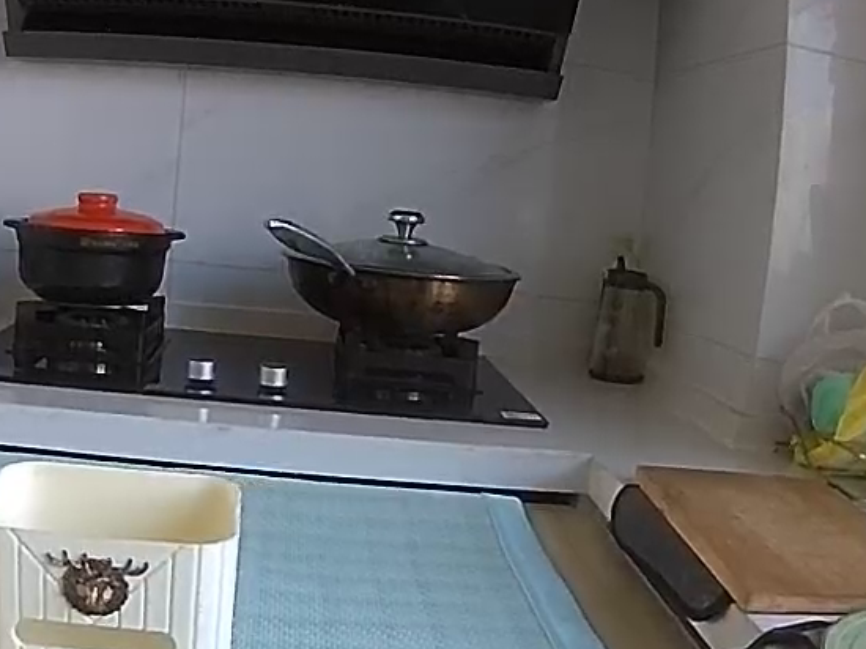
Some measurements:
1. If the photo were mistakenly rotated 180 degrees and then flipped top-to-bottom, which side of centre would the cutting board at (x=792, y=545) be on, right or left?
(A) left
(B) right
(A) left
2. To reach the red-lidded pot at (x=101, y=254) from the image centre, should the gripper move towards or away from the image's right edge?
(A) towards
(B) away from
(B) away from
